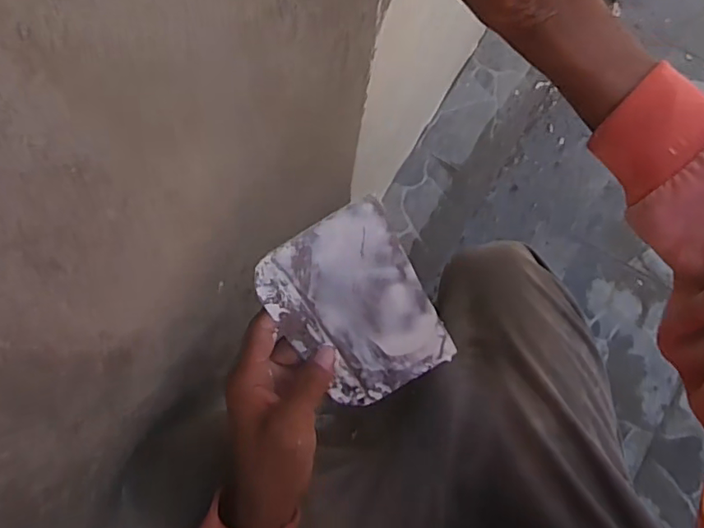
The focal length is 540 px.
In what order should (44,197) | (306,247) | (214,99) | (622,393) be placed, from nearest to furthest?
(44,197), (214,99), (306,247), (622,393)

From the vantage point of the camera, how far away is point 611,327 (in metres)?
0.813

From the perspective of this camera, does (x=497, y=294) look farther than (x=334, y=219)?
Yes

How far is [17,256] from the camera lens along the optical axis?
19.9 centimetres

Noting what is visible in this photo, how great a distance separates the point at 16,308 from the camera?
213 mm

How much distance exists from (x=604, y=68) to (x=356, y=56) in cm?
17.7

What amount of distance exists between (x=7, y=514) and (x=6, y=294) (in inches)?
6.44

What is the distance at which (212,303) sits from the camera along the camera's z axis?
0.413 metres

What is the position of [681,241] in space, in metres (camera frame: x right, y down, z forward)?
(0.203, -0.014, 0.334)

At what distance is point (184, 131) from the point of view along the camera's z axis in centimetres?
25.4

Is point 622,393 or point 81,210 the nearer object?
point 81,210

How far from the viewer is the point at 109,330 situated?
0.291 metres

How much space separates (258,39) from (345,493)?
1.192 ft

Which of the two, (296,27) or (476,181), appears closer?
(296,27)

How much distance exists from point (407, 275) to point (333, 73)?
15.7 cm

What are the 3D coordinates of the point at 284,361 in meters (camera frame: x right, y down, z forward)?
(-0.046, 0.066, 0.369)

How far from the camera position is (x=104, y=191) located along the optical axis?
0.739 feet

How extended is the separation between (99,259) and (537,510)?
0.449 meters

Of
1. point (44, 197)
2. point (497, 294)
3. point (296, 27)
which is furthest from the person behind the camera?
point (497, 294)

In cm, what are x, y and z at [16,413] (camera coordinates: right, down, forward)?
(-15.6, 6.9, 25.2)

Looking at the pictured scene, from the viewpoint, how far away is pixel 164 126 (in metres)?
0.238

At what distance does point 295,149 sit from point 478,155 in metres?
0.532

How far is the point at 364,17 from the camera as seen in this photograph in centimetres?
38.6
